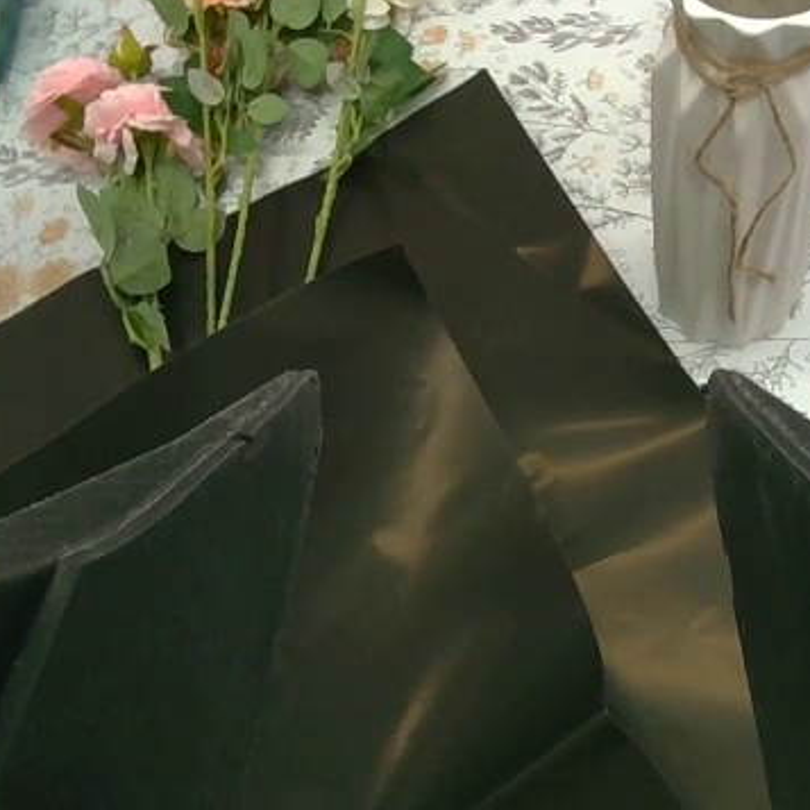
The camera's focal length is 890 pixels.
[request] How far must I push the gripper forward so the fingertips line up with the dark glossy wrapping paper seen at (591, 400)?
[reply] approximately 180mm
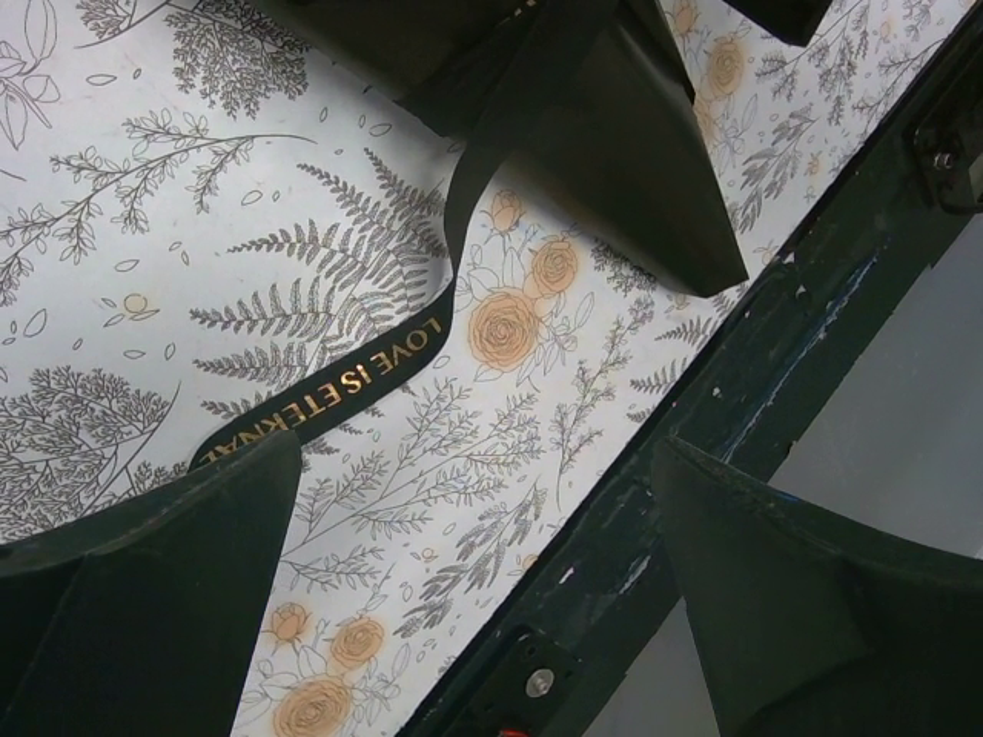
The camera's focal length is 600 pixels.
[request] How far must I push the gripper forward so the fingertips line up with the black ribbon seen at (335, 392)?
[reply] approximately 78mm
